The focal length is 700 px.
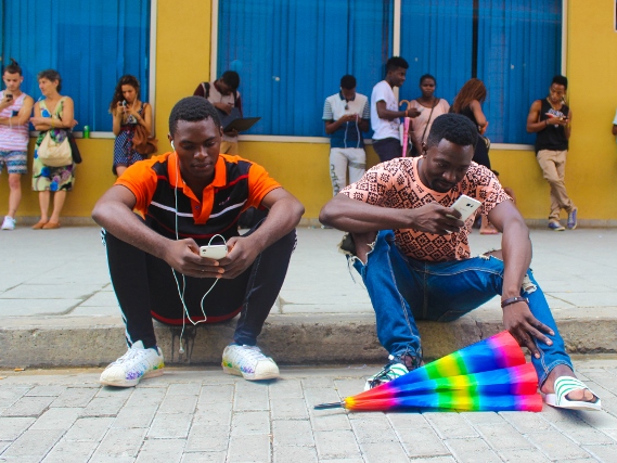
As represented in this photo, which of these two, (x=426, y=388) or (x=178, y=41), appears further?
(x=178, y=41)

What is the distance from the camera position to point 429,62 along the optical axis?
833 centimetres

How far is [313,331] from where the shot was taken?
132 inches

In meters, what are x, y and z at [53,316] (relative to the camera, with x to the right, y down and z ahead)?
(-1.26, 0.42, 3.50)

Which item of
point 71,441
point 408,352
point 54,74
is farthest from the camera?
point 54,74

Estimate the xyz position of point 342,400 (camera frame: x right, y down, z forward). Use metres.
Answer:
(0.13, 0.66, 2.72)

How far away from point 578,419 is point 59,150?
6.28 m

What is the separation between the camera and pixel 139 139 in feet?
24.7

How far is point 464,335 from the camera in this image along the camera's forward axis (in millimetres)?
3402

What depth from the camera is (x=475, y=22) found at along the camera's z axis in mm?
8436

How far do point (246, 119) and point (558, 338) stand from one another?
5.11 meters

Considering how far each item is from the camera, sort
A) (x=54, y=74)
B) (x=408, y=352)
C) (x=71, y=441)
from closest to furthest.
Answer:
1. (x=71, y=441)
2. (x=408, y=352)
3. (x=54, y=74)

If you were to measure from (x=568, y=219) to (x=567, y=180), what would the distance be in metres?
0.52

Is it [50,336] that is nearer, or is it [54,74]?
[50,336]

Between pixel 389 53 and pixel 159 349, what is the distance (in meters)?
5.96

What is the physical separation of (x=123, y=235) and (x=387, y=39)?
6.15 m

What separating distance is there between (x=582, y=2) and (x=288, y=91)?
368 cm

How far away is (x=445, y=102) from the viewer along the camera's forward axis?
26.0 ft

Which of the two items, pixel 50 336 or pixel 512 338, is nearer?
pixel 512 338

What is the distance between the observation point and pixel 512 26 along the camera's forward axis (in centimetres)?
849

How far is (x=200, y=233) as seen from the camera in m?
3.13

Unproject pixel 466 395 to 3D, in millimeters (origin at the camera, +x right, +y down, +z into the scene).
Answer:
(592, 612, 2622)

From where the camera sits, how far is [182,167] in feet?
10.1
